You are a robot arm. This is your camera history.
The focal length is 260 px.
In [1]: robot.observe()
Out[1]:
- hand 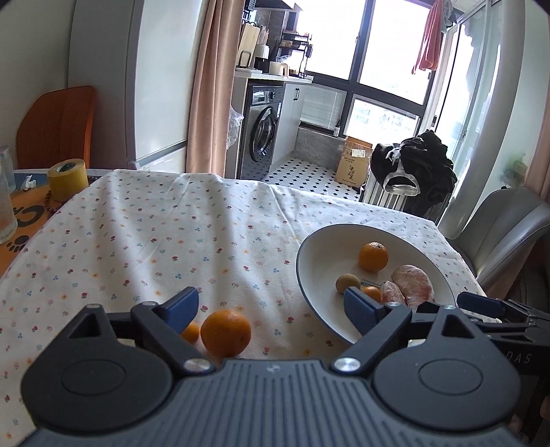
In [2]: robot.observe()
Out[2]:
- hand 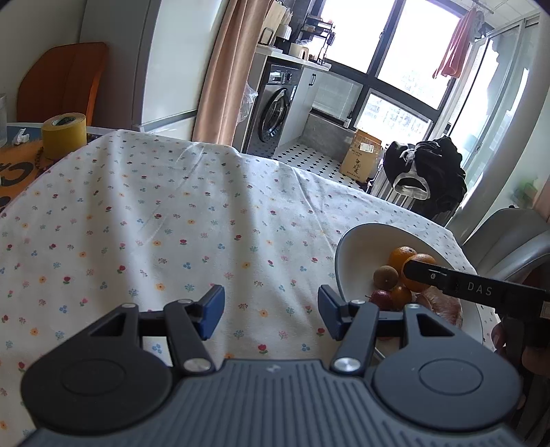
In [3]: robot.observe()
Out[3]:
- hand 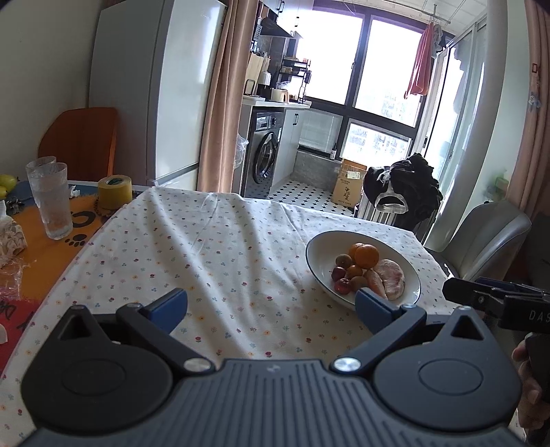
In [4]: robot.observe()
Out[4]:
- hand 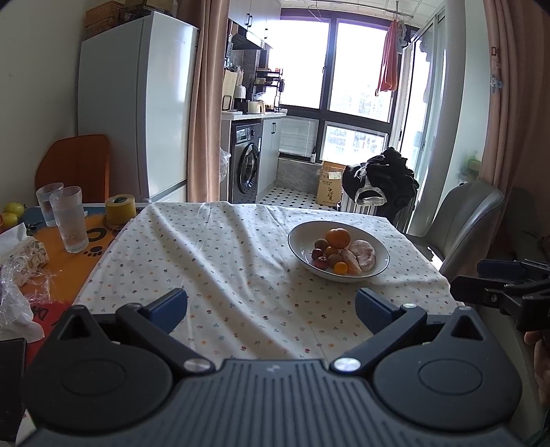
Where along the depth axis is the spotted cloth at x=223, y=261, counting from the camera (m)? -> roughly 0.46 metres
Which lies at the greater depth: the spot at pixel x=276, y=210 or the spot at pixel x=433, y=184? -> the spot at pixel x=433, y=184
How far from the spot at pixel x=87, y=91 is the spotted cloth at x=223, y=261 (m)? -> roughly 1.20 metres
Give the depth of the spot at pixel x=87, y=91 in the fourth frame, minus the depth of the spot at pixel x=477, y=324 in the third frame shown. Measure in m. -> 0.82 metres
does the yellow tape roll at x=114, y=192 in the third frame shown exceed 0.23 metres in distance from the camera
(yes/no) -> yes
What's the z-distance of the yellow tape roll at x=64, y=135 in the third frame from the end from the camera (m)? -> roughly 0.26 metres
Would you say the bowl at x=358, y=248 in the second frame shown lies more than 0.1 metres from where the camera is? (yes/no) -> yes
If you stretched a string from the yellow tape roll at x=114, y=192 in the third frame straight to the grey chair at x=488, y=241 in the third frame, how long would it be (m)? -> roughly 1.39 metres
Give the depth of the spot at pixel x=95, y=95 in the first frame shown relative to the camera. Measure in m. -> roughly 0.71 metres
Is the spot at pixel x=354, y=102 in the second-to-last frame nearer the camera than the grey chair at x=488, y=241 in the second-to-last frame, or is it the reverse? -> the grey chair at x=488, y=241 in the second-to-last frame
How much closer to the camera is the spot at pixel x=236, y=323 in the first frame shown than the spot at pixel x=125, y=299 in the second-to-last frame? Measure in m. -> 0.09 metres
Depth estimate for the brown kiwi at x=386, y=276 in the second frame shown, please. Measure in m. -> roughly 0.24 metres
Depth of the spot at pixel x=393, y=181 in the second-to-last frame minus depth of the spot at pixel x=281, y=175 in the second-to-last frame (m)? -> roughly -1.38 metres
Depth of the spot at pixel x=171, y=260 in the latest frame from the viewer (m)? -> roughly 0.44 metres
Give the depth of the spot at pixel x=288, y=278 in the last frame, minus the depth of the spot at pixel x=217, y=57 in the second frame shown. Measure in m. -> -0.42 metres
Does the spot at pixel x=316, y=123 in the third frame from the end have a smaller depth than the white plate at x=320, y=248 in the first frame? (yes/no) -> no
